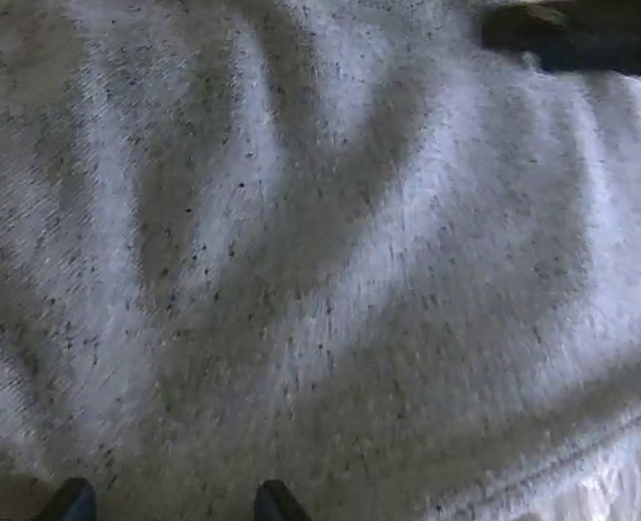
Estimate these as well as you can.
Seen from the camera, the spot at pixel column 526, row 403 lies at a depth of 6.1 inches.
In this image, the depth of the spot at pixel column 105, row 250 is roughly 5.1 inches.
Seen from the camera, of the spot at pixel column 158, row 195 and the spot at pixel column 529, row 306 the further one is the spot at pixel column 529, row 306.
